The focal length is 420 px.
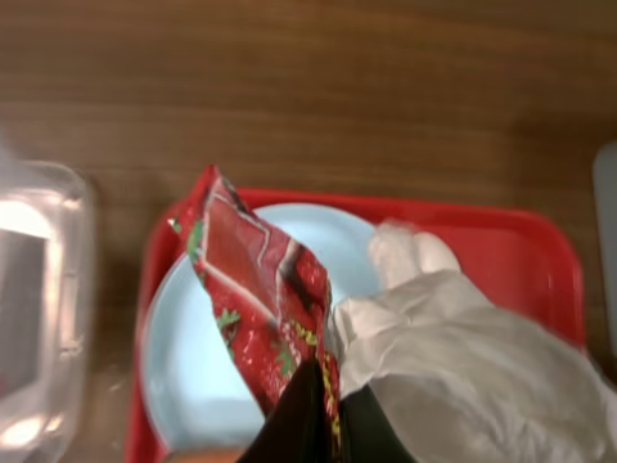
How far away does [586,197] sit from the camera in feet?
1.034

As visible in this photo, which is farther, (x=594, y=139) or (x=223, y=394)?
(x=594, y=139)

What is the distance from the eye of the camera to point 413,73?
0.320 metres

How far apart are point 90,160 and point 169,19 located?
0.117 meters

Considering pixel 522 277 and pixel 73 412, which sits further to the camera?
pixel 522 277

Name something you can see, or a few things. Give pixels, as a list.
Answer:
- red foil wrapper (259, 293)
- crumpled white paper (473, 367)

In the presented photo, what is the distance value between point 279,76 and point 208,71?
5.1cm

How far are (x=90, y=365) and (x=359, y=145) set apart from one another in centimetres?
23.1

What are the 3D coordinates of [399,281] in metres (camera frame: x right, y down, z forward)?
(0.060, 0.033, 0.273)

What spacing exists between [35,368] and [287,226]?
6.58 inches

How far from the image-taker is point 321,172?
30.1cm

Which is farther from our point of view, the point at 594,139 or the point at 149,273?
the point at 594,139

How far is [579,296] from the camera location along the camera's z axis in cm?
28.9

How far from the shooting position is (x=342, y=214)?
0.272 m

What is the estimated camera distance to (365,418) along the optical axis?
2.55 inches

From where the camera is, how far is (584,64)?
33.5cm

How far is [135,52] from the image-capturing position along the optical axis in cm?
30.3

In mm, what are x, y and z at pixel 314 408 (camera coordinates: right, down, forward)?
(1, 30, 71)
